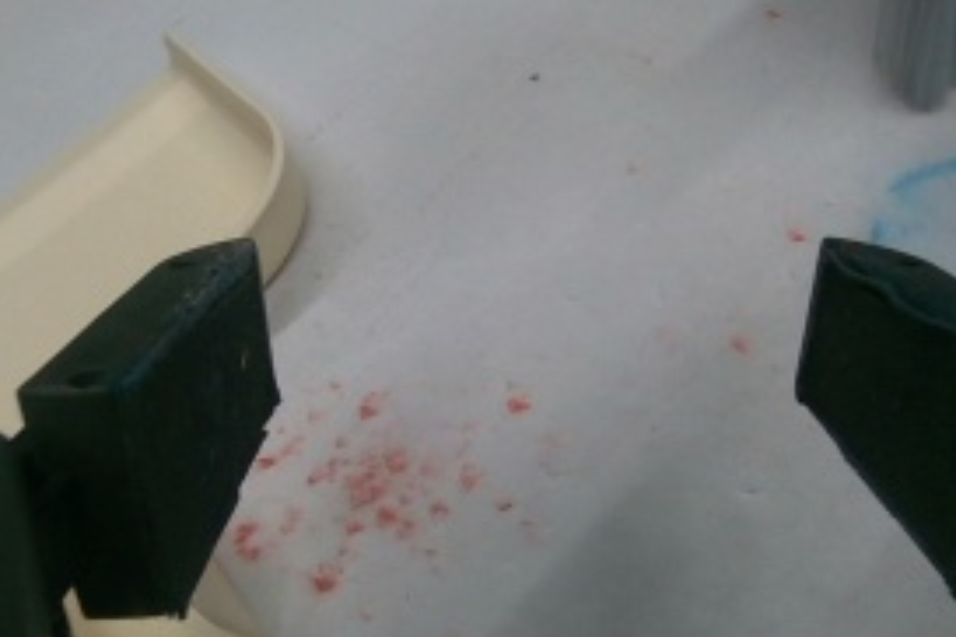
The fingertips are 4.9 cm off the tabletop.
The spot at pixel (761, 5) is 0.0 cm above the tabletop.
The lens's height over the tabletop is 13.7 cm.
